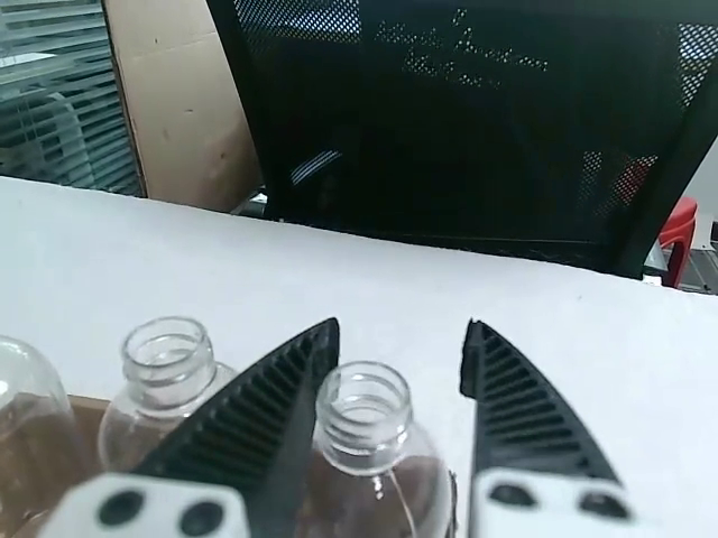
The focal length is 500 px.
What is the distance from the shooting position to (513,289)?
0.35 meters

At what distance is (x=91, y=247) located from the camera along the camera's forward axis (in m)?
0.34

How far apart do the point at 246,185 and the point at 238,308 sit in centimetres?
133.8

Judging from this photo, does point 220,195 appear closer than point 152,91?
No

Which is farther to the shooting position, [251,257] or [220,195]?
[220,195]

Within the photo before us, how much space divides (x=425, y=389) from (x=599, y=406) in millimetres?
91

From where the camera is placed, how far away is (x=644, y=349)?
1.009ft

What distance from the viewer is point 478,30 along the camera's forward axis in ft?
1.46

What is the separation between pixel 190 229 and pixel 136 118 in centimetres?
81.1

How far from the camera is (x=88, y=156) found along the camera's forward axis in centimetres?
102.1

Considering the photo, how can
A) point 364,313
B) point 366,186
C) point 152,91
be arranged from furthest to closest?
1. point 152,91
2. point 366,186
3. point 364,313

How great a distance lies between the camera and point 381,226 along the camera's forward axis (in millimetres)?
619

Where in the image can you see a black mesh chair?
(470, 122)

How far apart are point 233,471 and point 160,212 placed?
1.162ft

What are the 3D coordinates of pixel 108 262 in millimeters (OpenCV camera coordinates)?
(-171, -4, 331)

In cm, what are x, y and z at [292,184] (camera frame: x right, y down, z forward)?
(-9.6, -10.4, 61.7)

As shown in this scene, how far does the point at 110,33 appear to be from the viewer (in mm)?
949

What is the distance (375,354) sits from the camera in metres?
0.29
